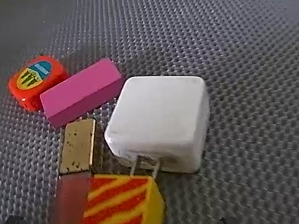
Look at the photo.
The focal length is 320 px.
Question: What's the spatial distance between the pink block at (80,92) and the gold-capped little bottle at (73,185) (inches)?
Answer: The 3D distance between the pink block at (80,92) and the gold-capped little bottle at (73,185) comes to 3.0 inches.

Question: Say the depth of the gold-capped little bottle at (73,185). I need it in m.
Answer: From where the picture was taken, the gold-capped little bottle at (73,185) is about 0.171 meters away.

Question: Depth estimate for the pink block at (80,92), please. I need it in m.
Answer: In this image, the depth of the pink block at (80,92) is roughly 0.222 meters.

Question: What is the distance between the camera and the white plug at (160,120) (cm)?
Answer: The white plug at (160,120) has a depth from the camera of 16.5 centimeters.

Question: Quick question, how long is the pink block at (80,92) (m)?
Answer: The physical length of the pink block at (80,92) comes to roughly 0.061 meters.

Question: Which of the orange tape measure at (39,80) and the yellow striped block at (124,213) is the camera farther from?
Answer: Comparing how far the orange tape measure at (39,80) and the yellow striped block at (124,213) are from the camera, the farther is the orange tape measure.

